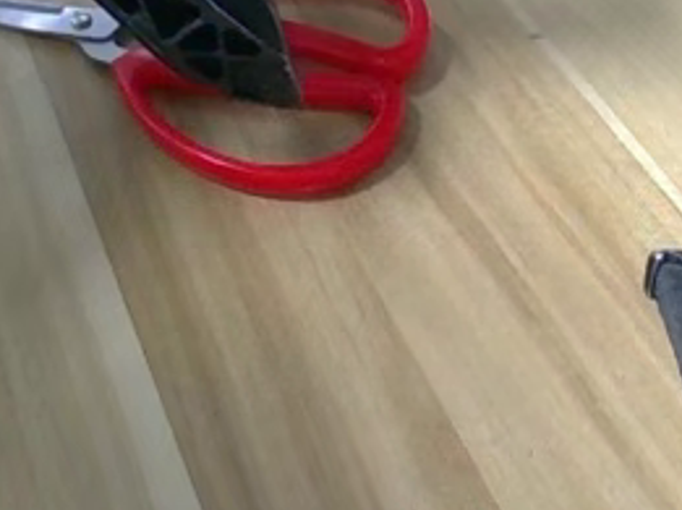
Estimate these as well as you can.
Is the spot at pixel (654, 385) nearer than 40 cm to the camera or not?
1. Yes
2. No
1
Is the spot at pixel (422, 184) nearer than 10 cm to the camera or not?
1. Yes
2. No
2
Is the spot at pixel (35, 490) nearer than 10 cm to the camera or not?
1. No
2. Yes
1
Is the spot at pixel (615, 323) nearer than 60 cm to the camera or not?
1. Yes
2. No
1
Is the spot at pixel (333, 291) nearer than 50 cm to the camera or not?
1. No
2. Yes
2
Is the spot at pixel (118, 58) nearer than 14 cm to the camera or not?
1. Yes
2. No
2
